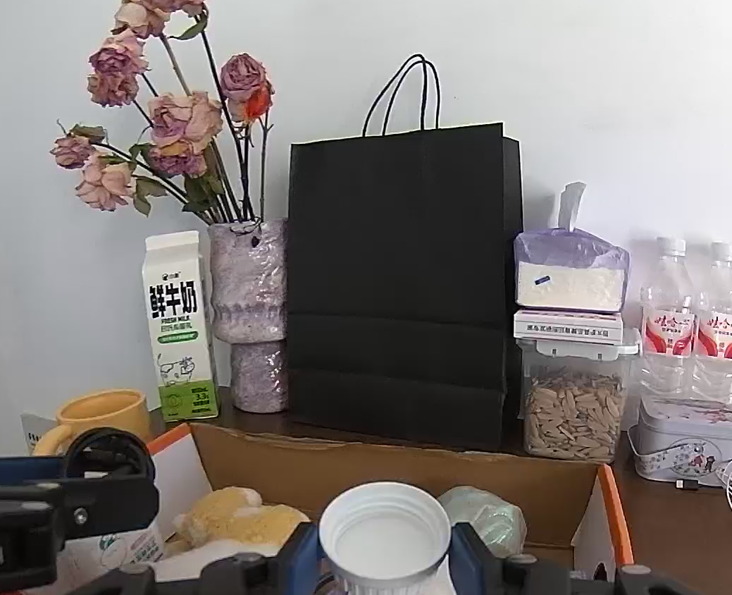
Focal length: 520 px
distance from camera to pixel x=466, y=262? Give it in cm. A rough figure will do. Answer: 50 cm
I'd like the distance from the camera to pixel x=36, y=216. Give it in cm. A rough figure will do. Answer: 100 cm
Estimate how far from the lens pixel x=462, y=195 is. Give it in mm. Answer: 496 mm
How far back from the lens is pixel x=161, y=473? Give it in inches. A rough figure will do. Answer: 14 in
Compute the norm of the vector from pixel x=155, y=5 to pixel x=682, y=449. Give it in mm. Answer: 638 mm
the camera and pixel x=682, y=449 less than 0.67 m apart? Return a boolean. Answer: True
